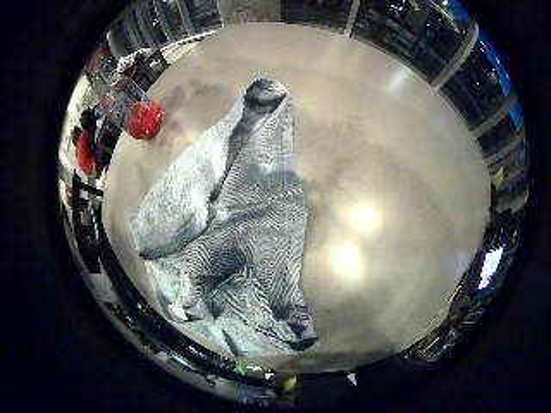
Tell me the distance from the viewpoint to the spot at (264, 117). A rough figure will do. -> ~0.16 m
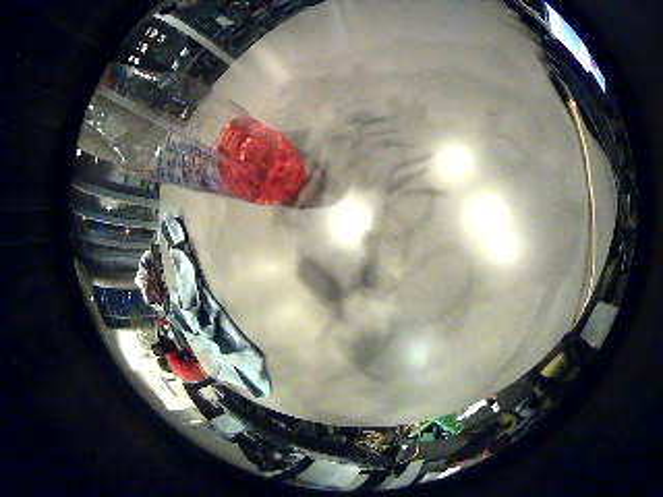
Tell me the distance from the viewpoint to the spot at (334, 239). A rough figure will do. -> ~0.13 m
